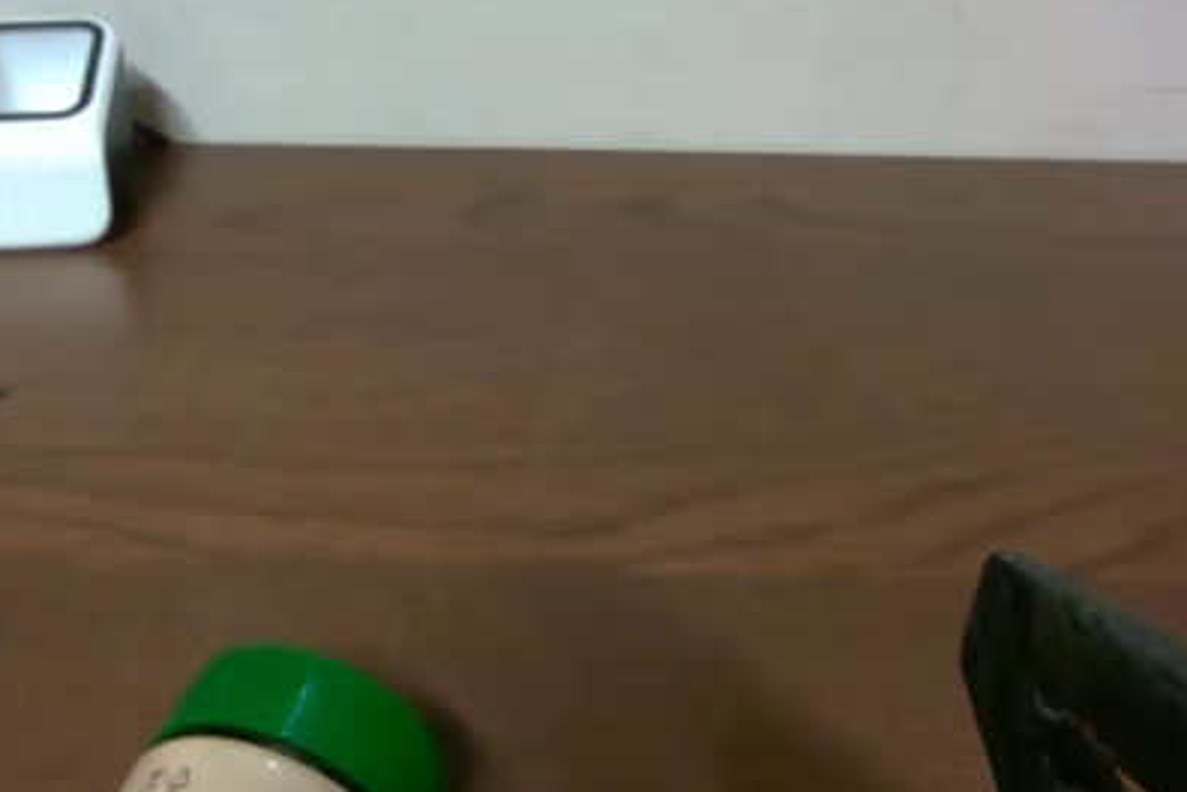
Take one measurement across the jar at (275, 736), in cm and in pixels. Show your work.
Actual size ≈ 6.0 cm
Opposite edges: (157, 736), (433, 736)
Apparent size = 433 − 157 = 276 px
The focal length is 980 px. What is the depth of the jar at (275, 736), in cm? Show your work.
Distance from the camera = focal length × actual size / apparent size = 980 × 6.0 / 276 = 21.3 cm
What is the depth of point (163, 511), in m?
0.342
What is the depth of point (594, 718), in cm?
27.3
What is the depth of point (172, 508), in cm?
34.4
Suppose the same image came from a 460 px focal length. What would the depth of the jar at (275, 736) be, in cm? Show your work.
Distance from the camera = focal length × actual size / apparent size = 460 × 6.0 / 276 = 10.0 cm
